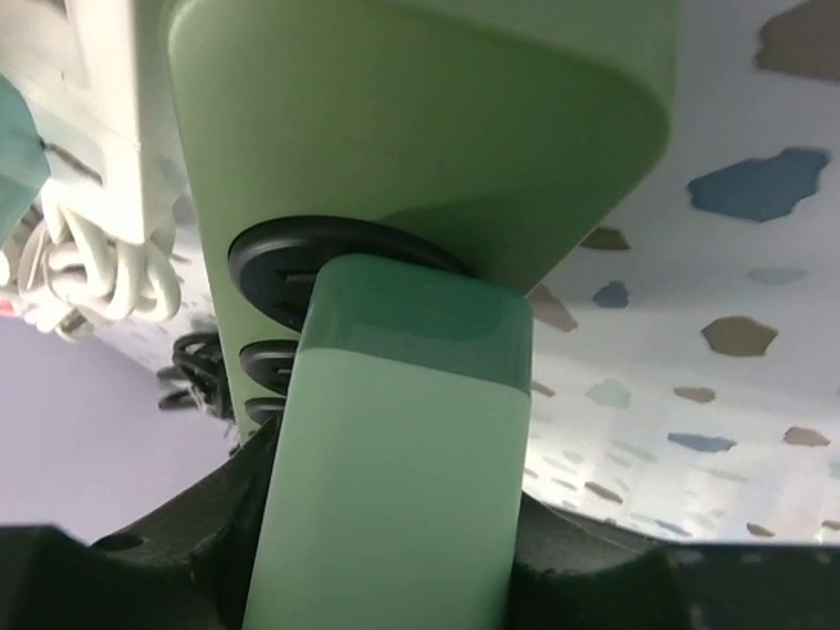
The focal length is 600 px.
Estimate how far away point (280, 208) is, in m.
0.079
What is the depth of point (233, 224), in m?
0.085
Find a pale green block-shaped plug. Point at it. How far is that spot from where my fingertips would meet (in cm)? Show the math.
Where the fingertips would meet: pixel (356, 422), depth ≈ 14.9 cm
Pale green block-shaped plug: pixel (372, 431), depth ≈ 7.5 cm
Ahead = object depth - fingertip depth = 7.5 - 14.9 = -7.4 cm
Right of the fingertips ≈ 0.3 cm
Down from the fingertips ≈ -0.8 cm
Total distance = √(ahead² + right² + down²) = √((-7.4)² + 0.3² + (-0.8)²) = 7.4 cm
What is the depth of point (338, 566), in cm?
7.1
